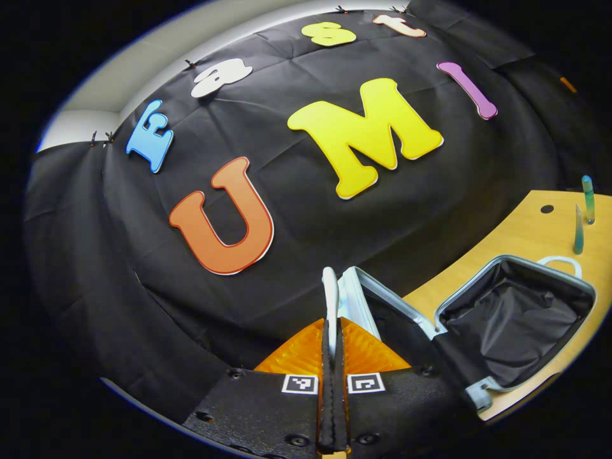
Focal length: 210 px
Q1. Give the pixel coordinates of a wooden tabletop. It may not be in the frame, in which case answer 'not visible'.
A1. column 502, row 229

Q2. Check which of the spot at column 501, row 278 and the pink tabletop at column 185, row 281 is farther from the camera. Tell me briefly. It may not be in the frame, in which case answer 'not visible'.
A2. not visible

